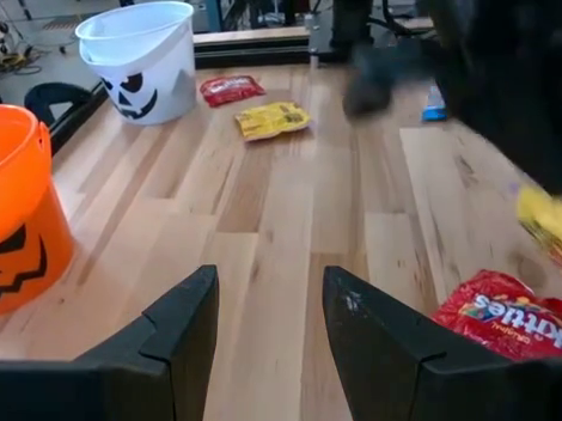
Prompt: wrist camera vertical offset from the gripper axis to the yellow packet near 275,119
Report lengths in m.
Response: up 0.010

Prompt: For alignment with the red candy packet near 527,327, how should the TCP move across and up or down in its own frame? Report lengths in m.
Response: right 0.159, down 0.081

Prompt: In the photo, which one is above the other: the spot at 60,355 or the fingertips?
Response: the fingertips

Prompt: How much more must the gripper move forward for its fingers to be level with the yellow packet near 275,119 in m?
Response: 0.375

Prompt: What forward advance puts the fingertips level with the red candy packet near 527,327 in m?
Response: 0.094

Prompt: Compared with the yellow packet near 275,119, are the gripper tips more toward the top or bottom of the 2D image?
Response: bottom

